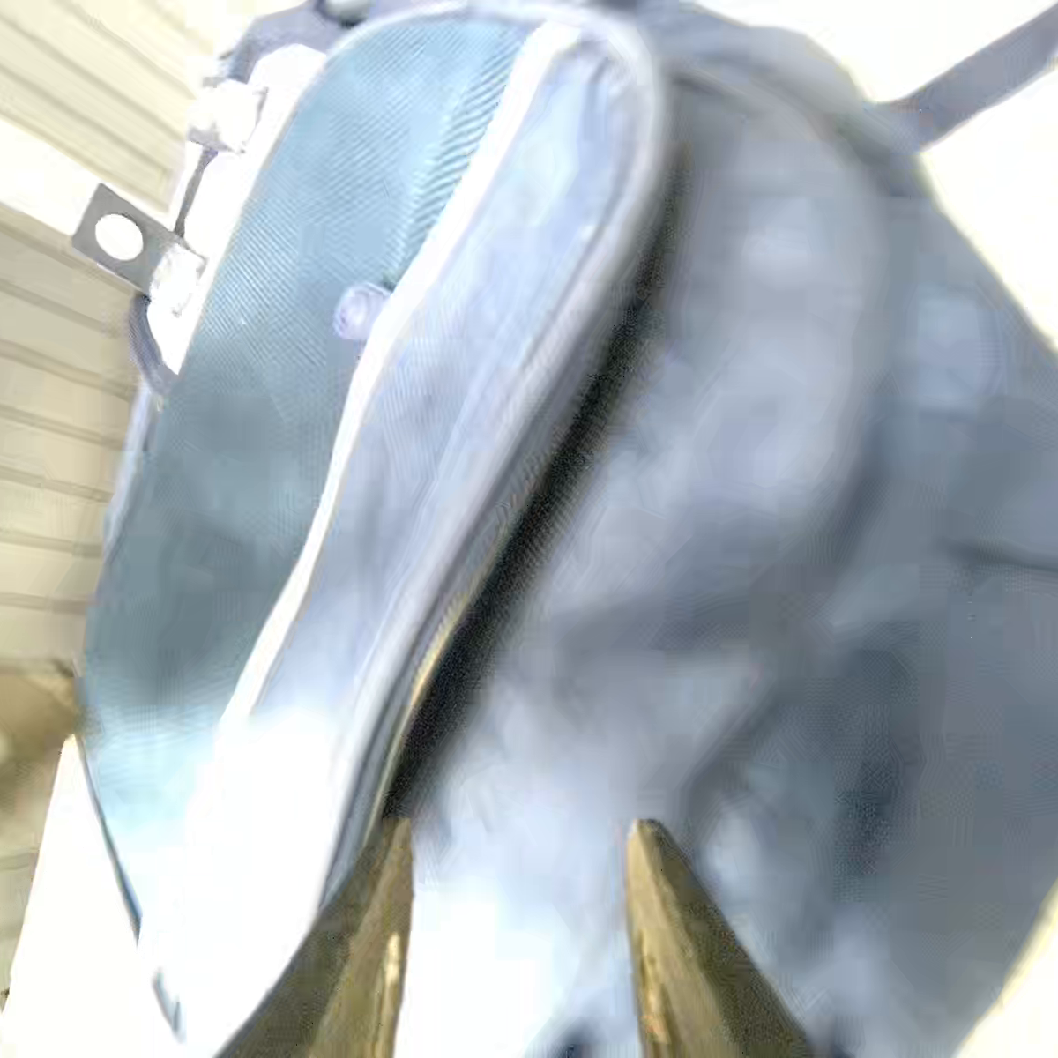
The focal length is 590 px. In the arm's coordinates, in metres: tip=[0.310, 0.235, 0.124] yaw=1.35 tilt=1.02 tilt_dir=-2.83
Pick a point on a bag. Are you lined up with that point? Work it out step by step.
Bag: pixel (625, 504)
Spot straight below the gripper: (753, 804)
Gap right in the image ≈ 0.016 m (measured parallel to the ground, though from here the point appears left of the landing spot)
Gap up in the image ≈ 0.056 m
Image right, in the arm's axes = (cos(yaw), sin(yaw)) = (cos(1.35), sin(1.35)) = (0.219, 0.976)
Image up, in the arm's axes = (-sin(yaw), cos(yaw)) = (-0.976, 0.219)
Move = gap right × image right + gap up × image up = 0.016 × (0.219, 0.976) + 0.056 × (-0.976, 0.219) = (-0.051, 0.028) m
Target = tip + move = (0.310, 0.235) + (-0.051, 0.028) = (0.259, 0.263) m
Length of the move = √((-0.051)² + 0.028²) = 0.058 m
Lined up (within 0.02 m)? 0.058 ≥ 0.02, so no
